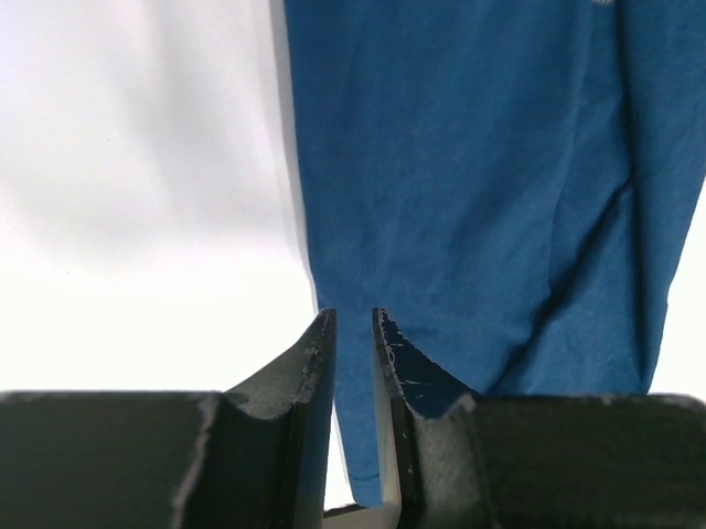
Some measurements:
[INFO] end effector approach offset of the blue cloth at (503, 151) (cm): 7.2
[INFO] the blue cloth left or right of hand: right
